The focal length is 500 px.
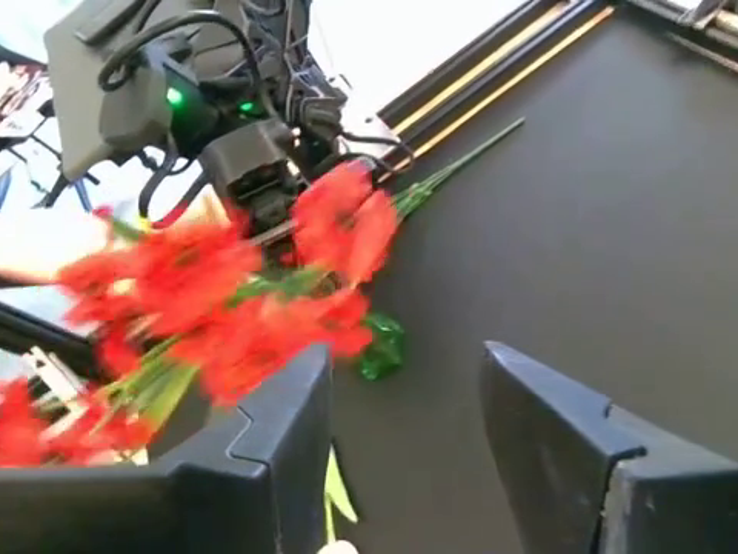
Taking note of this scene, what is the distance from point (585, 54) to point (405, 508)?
49.5 centimetres

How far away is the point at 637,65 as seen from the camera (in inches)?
19.76

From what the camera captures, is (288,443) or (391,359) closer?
(288,443)

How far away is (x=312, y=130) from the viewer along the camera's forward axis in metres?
0.467

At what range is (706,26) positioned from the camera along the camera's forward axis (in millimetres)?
469

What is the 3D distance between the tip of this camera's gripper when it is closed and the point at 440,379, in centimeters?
33.9

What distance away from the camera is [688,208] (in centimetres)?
41.4

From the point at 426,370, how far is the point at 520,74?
35.6 cm

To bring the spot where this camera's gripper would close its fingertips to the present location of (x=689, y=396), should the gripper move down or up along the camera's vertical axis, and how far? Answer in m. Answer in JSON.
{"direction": "down", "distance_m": 0.067}

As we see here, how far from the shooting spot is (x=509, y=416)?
88 mm

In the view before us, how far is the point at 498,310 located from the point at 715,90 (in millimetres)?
287

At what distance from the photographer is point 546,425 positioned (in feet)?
0.244

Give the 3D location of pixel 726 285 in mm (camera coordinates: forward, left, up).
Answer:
(375, -273, -7)

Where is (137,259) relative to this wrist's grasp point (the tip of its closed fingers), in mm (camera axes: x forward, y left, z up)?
(91, 104, 26)

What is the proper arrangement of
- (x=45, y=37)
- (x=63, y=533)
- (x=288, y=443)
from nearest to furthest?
(x=63, y=533)
(x=288, y=443)
(x=45, y=37)

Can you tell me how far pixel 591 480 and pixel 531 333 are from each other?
0.375 meters

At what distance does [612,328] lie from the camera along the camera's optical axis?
15.55 inches

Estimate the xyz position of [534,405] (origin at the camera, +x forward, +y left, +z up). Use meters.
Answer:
(0.078, -0.026, -0.020)

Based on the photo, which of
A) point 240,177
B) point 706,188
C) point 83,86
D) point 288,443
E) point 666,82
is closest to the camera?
point 288,443

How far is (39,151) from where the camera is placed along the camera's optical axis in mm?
2702

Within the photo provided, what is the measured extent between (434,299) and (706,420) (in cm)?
23.2

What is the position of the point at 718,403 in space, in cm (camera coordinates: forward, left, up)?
(34.2, -24.4, -8.8)

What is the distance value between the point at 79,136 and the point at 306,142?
555mm

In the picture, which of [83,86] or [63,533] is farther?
[83,86]

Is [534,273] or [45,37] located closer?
[534,273]

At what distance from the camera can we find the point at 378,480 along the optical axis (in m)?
0.417

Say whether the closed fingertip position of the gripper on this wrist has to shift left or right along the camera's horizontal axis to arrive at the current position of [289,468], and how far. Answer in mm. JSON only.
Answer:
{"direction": "left", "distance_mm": 21}
